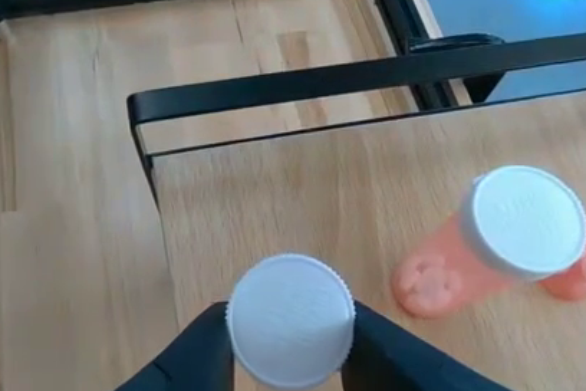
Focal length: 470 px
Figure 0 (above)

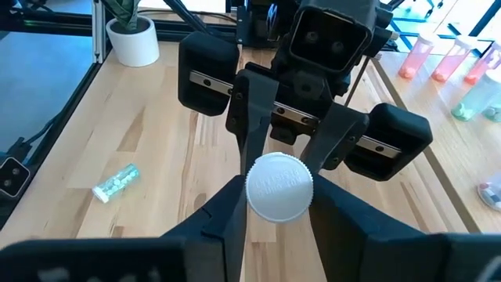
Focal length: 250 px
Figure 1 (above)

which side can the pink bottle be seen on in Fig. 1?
right

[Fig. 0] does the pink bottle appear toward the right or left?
right

